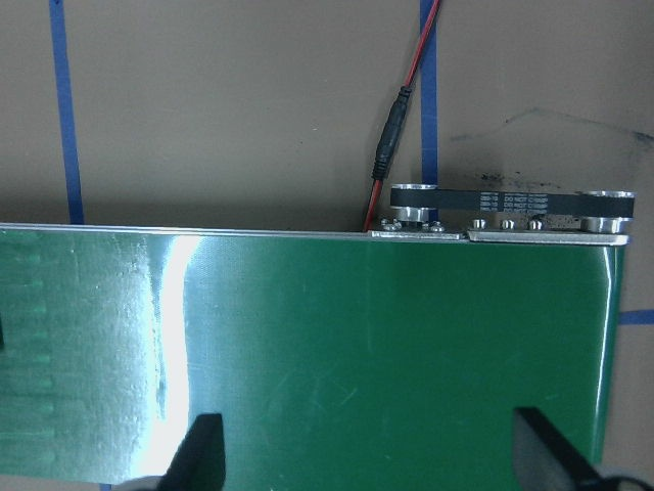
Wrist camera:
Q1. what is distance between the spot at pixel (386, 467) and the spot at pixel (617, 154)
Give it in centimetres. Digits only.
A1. 23.5

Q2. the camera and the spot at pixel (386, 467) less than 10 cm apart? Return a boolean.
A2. False

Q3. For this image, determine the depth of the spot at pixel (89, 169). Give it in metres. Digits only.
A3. 0.323

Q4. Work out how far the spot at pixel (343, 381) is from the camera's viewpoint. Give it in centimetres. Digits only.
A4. 25.9

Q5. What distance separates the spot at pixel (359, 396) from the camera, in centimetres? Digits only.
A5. 25.9

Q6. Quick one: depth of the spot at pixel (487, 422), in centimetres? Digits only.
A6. 25.4

